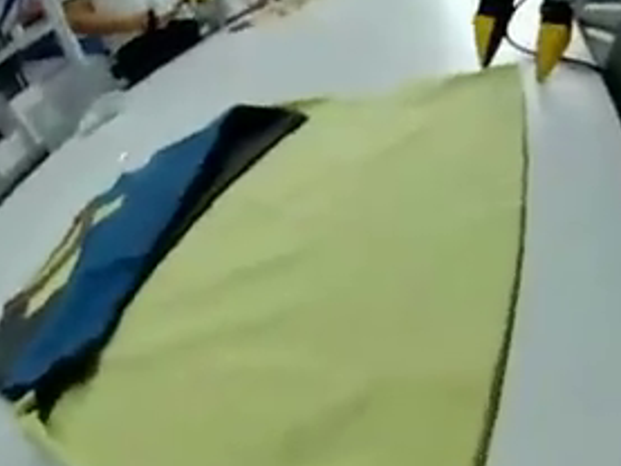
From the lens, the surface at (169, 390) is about 20.5 centimeters away.
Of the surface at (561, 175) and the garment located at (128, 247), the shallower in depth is the surface at (561, 175).
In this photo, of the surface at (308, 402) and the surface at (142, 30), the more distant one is the surface at (142, 30).
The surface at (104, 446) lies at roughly 19.5 centimeters from the camera.
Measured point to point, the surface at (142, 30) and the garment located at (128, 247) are 142.9 centimeters apart.
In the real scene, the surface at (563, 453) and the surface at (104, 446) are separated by 19.7 centimeters, point to point.
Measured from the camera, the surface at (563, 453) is 11.4 centimeters away.
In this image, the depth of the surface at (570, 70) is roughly 33.6 centimeters.
